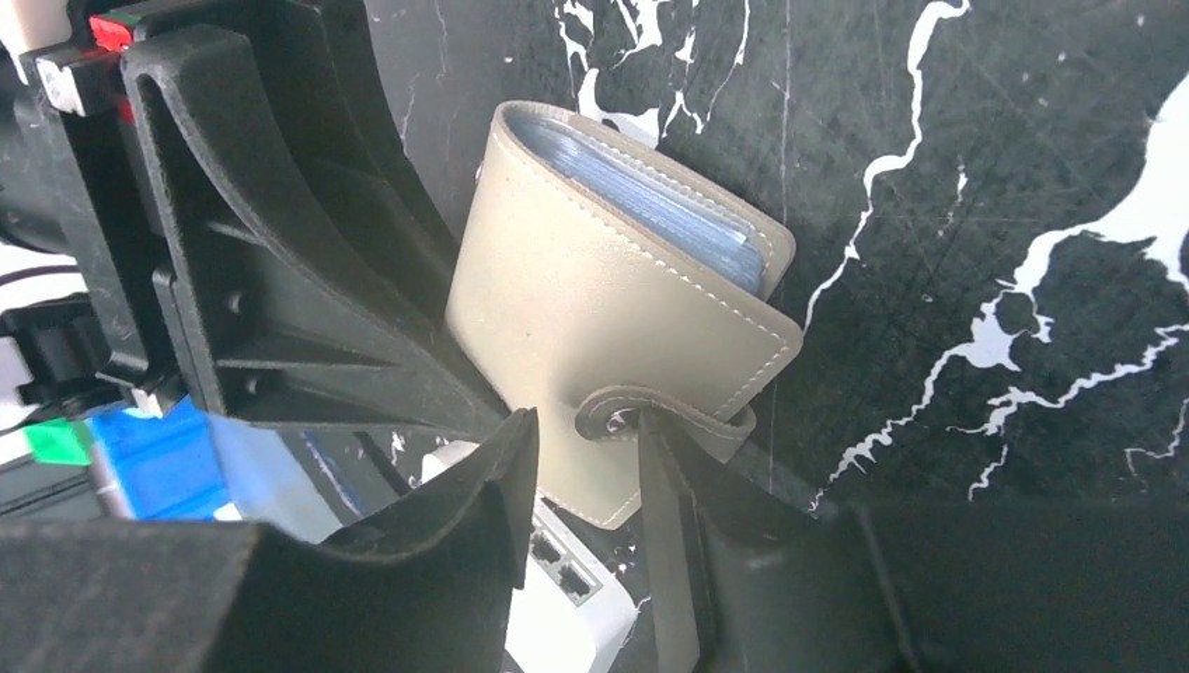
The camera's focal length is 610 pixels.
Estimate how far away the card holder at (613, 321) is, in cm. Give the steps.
True span ≈ 7.8 cm
Opposite edges: (462, 246), (749, 408)
Span in pixels = √((749 − 462)² + (408 − 246)²) = 330 px
Distance from the camera = focal length × true span ÷ span in pixels = 610 × 7.8 ÷ 330 = 14.4 cm
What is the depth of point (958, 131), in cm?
9.9
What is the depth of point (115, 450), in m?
0.74
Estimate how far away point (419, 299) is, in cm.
17.7
